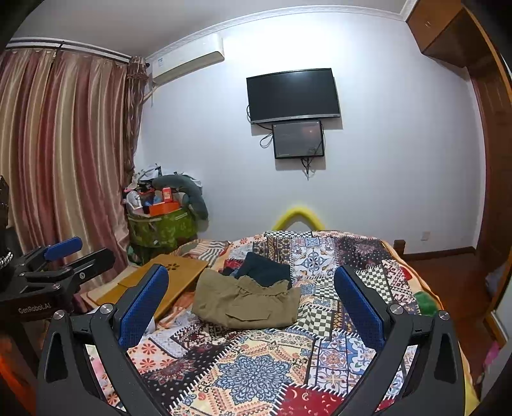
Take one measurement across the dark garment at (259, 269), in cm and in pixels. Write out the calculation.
Physical size ≈ 18.8 cm
Edge pixels: (242, 264), (291, 279)
Size in the image = sqrt((291 - 242)^2 + (279 - 264)^2) = 51 px
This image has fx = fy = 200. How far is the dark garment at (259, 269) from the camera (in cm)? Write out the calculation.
Distance = focal length * physical size / size in the image = 200 * 18.8 / 51 = 73.7 cm
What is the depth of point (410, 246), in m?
1.392
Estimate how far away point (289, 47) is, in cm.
127.5
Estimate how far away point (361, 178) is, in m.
1.416
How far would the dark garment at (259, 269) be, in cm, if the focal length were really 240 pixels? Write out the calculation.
Distance = focal length * physical size / size in the image = 240 * 18.8 / 51 = 88.5 cm
